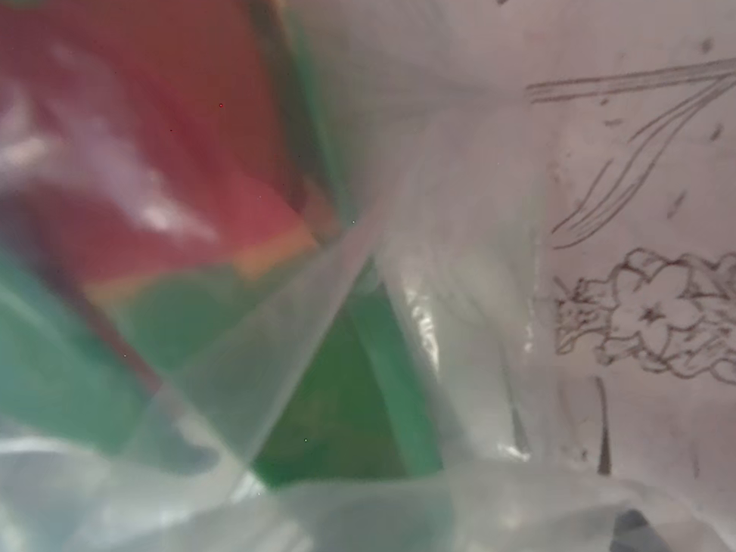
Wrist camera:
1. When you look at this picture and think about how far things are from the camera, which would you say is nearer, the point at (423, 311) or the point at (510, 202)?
the point at (510, 202)
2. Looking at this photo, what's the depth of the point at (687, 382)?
3.7 inches
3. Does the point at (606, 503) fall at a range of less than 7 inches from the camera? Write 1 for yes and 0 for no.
1
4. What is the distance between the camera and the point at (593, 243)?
3.9 inches
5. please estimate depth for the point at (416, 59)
4.5 inches
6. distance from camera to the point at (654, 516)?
4.1 inches
